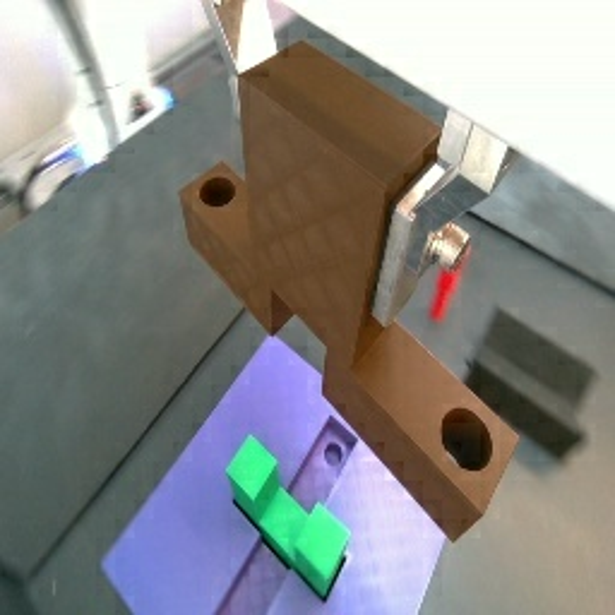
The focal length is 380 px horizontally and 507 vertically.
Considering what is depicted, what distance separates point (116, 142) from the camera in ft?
1.741

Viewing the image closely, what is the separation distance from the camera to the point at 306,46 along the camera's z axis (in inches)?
5.66

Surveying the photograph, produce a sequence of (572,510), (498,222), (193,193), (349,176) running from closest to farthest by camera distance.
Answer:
(349,176) → (193,193) → (572,510) → (498,222)

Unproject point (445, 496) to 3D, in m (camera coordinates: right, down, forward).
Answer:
(0.058, 0.056, 0.149)

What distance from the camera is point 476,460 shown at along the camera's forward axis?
0.161 meters

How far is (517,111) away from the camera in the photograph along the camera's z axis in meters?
0.064

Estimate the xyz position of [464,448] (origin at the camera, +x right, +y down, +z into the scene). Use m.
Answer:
(0.074, 0.047, 0.169)

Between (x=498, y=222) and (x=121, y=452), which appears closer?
(x=121, y=452)

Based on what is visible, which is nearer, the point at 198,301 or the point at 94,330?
the point at 94,330

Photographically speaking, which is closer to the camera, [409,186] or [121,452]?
[409,186]

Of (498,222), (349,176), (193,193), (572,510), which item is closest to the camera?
(349,176)

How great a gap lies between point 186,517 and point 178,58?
33.49 inches

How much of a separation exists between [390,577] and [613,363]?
0.374 meters

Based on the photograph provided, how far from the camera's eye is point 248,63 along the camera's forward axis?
14.3cm

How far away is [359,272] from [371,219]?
18 mm

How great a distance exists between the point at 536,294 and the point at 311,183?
51.6 cm

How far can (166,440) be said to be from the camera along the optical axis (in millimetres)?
428

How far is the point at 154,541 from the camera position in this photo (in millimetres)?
328

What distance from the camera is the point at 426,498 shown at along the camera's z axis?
0.160m

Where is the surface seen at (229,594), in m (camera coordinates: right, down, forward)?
(-0.060, 0.182, 0.318)

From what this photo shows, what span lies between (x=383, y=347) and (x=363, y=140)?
0.078 meters

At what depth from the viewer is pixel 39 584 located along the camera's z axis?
36.1 cm

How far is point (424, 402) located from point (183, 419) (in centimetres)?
34.6
